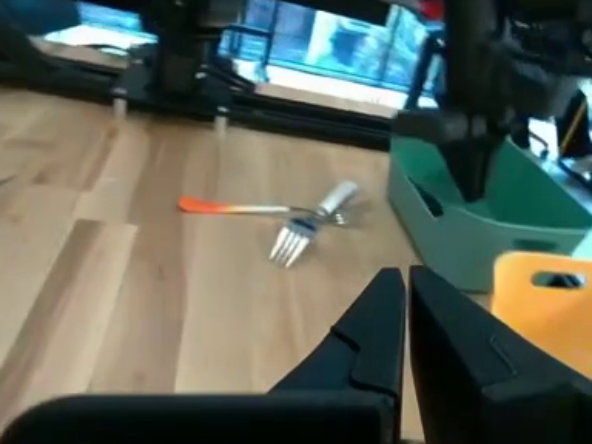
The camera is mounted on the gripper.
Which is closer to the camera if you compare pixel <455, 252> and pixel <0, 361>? Pixel <0, 361>.
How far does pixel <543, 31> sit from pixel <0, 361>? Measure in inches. 17.1 inches.
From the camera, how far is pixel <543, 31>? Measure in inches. 15.0 inches.
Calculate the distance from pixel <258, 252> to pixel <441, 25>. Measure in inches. 9.7 inches.
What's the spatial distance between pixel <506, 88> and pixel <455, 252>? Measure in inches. 5.5 inches.
